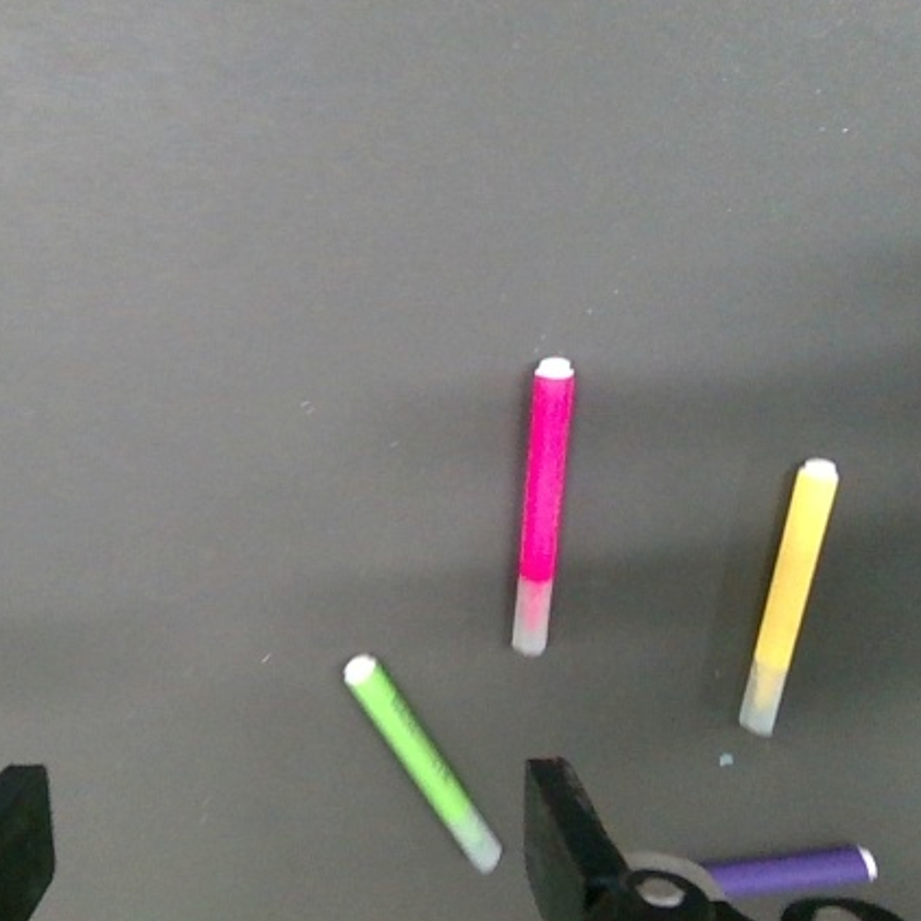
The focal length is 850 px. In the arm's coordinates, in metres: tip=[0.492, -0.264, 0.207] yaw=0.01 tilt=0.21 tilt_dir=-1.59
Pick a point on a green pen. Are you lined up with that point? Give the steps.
Green pen: pixel (422, 762)
Spot straight below the gripper: (323, 499)
Gap right in the image ≈ 0.044 m
Gap up in the image ≈ -0.131 m
Image right, in the arm's axes = (cos(yaw), sin(yaw)) = (cos(0.01), sin(0.01)) = (1.000, 0.010)
Image up, in the arm's axes = (-sin(yaw), cos(yaw)) = (-0.010, 1.000)
Move = gap right × image right + gap up × image up = 0.044 × (1.000, 0.010) + (-0.131) × (-0.010, 1.000) = (0.045, -0.131) m
Goal = tip + move = (0.492, -0.264) + (0.045, -0.131) = (0.537, -0.395) m
Length of the move = √(0.045² + (-0.131)²) = 0.139 m
Lined up (within 0.02 m)? 0.139 ≥ 0.02, so no
